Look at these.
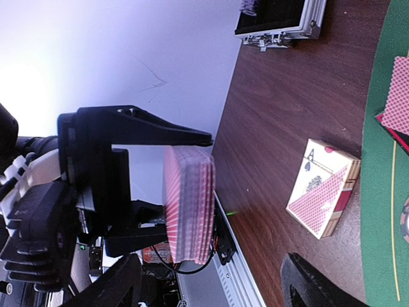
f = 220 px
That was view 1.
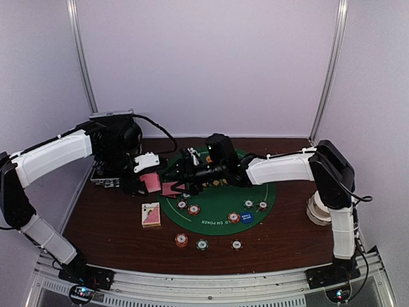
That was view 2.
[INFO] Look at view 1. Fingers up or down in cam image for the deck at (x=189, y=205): up
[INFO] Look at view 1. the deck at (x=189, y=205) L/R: left
